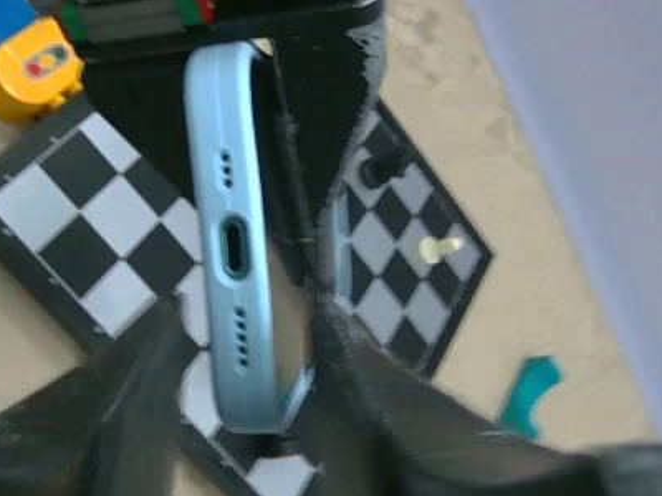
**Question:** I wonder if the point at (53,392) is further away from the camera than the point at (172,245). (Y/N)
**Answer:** N

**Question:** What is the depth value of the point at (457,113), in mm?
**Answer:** 681 millimeters

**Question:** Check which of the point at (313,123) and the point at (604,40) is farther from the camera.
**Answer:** the point at (604,40)

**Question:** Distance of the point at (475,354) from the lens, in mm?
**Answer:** 621 millimeters

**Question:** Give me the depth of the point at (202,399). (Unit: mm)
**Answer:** 411 millimeters

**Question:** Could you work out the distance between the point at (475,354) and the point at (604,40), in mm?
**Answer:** 324 millimeters

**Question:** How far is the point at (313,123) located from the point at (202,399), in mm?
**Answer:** 297 millimeters

